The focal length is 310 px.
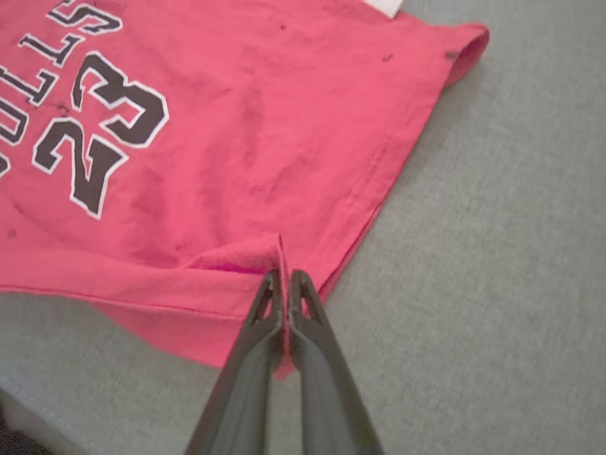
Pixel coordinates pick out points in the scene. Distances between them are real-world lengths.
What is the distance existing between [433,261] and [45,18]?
0.342 metres

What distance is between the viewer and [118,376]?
0.155 metres

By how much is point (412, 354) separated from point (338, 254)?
66mm

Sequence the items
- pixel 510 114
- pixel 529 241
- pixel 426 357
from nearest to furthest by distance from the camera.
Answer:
pixel 426 357
pixel 529 241
pixel 510 114

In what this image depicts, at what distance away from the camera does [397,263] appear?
176 millimetres

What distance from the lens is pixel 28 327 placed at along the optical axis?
0.157 m

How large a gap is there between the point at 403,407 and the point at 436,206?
0.113 metres

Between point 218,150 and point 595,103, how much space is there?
0.861 feet

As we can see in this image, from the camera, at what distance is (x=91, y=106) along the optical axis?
0.210m

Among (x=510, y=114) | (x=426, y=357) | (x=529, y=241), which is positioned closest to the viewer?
(x=426, y=357)

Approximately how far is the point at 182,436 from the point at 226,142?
168 millimetres

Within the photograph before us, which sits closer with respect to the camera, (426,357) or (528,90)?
(426,357)

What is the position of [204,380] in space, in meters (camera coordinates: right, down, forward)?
(-0.052, 0.080, 0.155)

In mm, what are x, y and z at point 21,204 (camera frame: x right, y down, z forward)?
(-178, -15, 184)

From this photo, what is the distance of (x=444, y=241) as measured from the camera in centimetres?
18.2

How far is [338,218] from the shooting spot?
182mm

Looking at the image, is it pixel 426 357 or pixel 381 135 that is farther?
pixel 381 135

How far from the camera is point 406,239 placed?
180 millimetres

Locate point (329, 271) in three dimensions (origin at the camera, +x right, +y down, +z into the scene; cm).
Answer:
(1.4, 2.4, 16.8)

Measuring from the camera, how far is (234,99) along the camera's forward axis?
20.5 cm

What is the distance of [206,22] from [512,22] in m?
0.229

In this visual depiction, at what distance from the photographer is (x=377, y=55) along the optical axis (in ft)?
0.718
